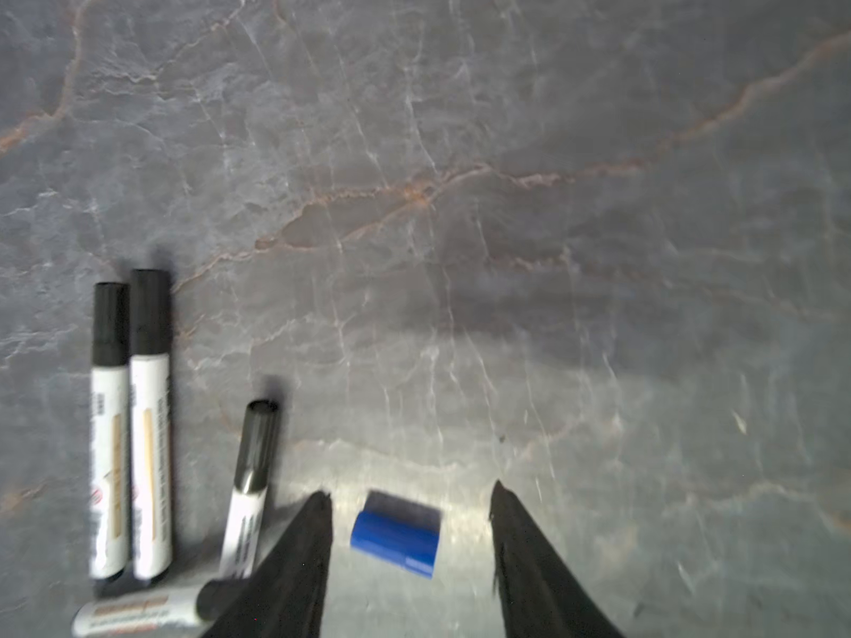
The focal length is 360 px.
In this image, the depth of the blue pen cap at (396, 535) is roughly 15 cm.
